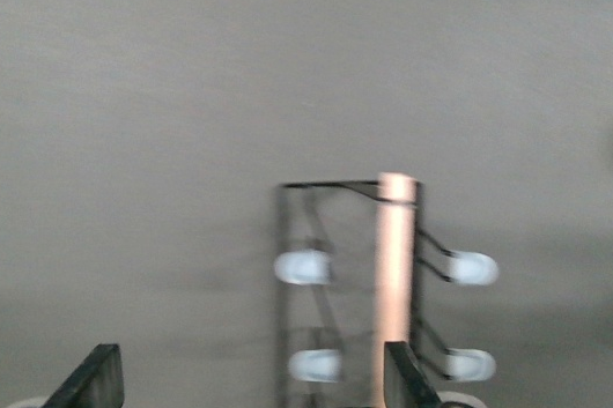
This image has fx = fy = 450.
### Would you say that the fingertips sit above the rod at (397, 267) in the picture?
no

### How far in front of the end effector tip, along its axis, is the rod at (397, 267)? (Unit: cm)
~9.5cm

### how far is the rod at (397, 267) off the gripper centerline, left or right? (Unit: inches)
3.0in to the right

